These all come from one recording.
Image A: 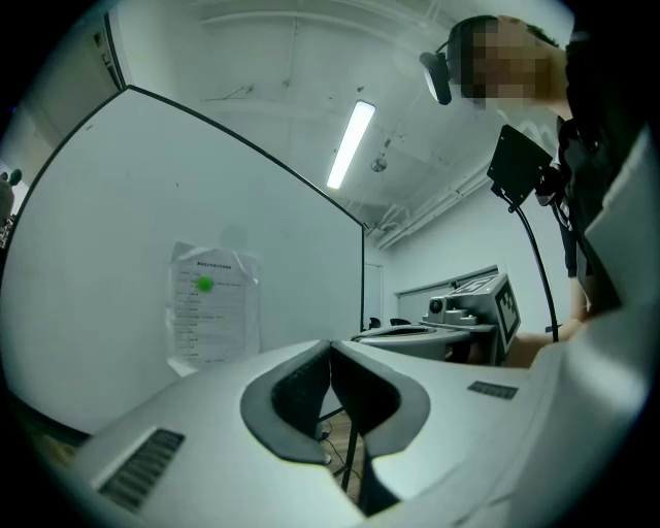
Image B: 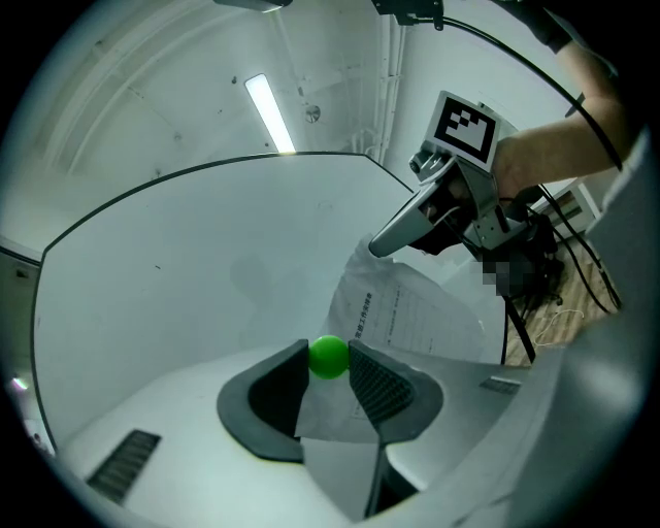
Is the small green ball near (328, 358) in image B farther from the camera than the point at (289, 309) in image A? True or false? False
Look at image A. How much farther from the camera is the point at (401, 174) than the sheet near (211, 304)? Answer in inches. About 82.6 inches
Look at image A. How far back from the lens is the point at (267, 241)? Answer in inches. About 16.3 inches
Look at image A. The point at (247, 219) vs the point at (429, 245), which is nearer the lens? The point at (247, 219)
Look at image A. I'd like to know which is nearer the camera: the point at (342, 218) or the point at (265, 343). The point at (265, 343)
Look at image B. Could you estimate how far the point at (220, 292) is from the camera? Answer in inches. About 6.8 inches
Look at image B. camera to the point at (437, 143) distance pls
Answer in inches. About 3.8 inches
